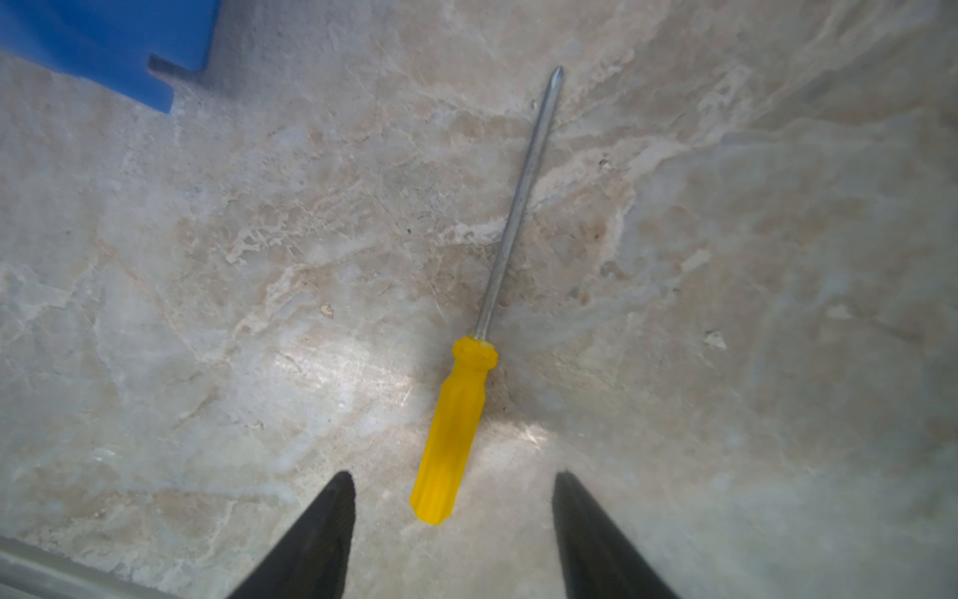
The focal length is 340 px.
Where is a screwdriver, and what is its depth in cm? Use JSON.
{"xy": [474, 352], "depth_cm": 12.1}
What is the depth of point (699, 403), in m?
0.129
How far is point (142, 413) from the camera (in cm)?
15.2
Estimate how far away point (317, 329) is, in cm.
13.9
